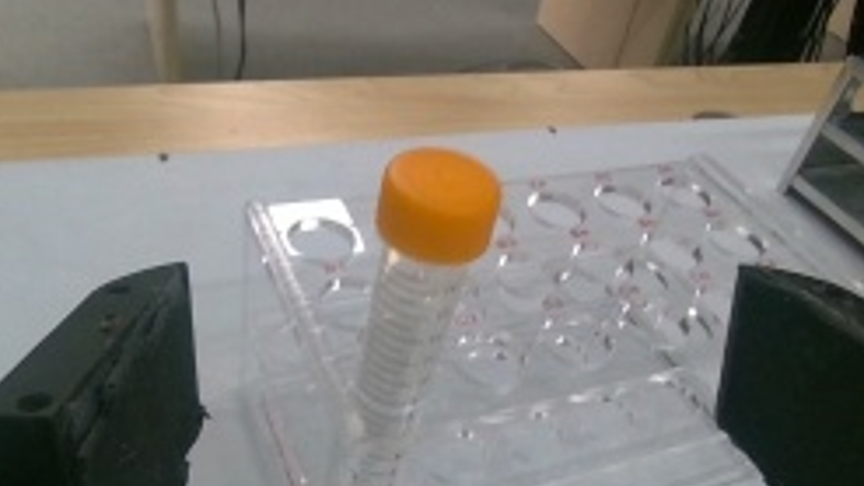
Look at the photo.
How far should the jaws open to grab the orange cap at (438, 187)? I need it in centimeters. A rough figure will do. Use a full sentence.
The real width of the orange cap at (438, 187) is roughly 2 centimeters.
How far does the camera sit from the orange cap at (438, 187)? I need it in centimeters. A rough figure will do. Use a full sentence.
Measured from the camera, the orange cap at (438, 187) is 13 centimeters away.
